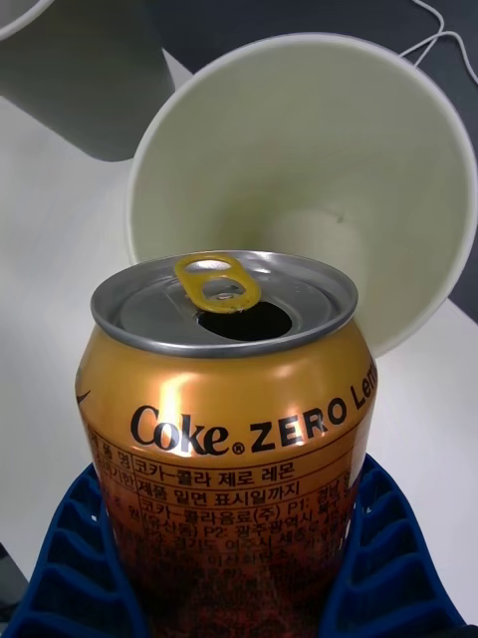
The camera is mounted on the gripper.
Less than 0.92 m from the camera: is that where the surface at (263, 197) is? yes
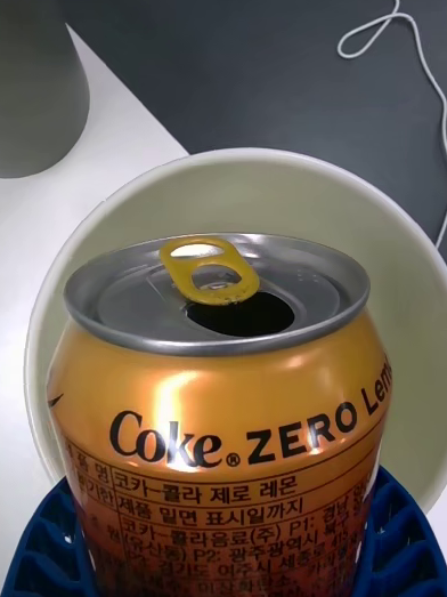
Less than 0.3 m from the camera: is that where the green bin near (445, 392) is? yes
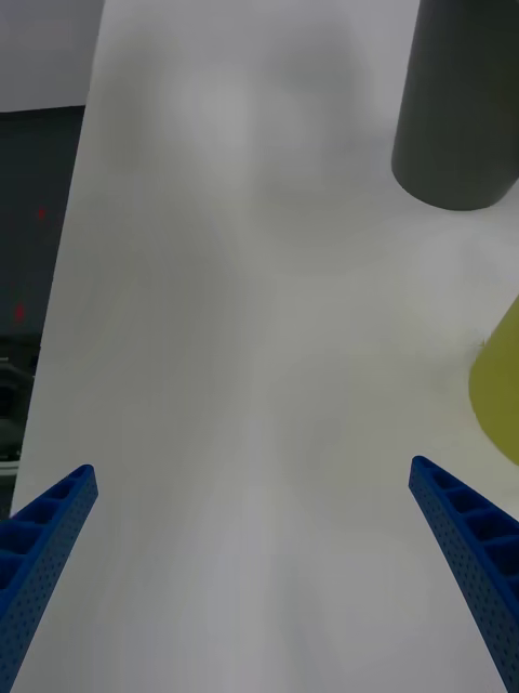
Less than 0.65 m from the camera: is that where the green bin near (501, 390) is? yes
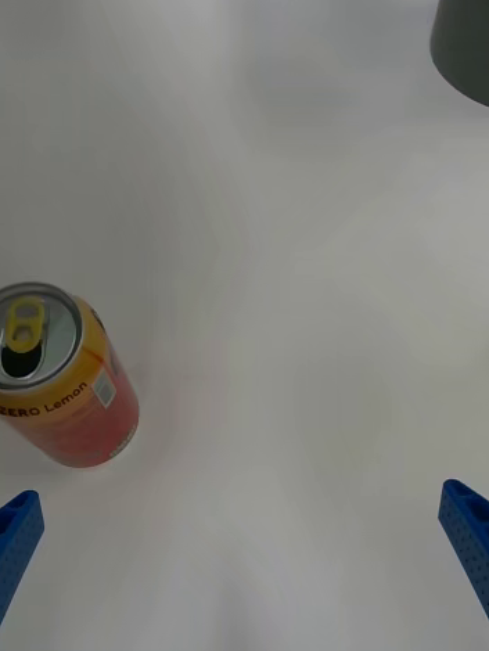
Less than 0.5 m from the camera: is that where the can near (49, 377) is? yes
